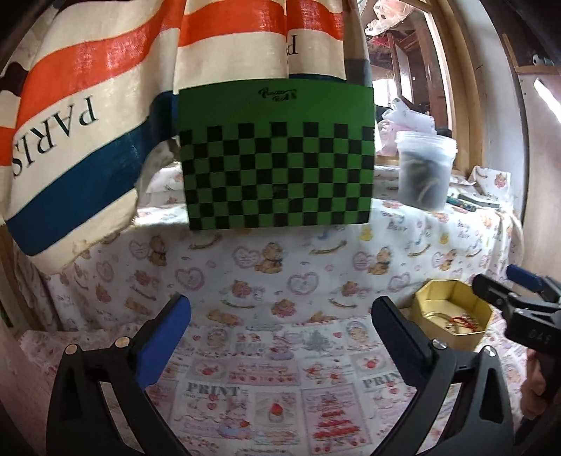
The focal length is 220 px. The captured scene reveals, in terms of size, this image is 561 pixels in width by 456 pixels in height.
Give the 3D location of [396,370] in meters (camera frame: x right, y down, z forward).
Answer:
(0.127, 0.147, 0.172)

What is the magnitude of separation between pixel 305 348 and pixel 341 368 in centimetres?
4.9

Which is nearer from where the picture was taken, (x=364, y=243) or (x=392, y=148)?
(x=364, y=243)

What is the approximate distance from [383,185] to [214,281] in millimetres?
289

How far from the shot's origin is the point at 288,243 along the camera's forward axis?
0.22m

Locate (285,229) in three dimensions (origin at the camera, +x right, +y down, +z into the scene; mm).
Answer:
(6, -4, 218)

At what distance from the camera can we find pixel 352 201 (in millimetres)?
188

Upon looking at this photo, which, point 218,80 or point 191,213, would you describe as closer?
point 191,213

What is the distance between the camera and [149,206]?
0.29 m

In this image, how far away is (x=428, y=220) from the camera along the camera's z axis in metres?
0.22

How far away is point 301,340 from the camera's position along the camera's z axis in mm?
232

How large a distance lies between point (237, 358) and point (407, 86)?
1207 millimetres

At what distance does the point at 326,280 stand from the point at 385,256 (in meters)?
0.08

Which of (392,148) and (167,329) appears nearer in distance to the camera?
(167,329)

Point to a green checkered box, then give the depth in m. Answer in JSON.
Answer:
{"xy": [277, 154], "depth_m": 0.169}

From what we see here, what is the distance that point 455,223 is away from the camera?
223mm

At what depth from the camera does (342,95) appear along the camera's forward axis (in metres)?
0.15

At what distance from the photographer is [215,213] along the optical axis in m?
0.19
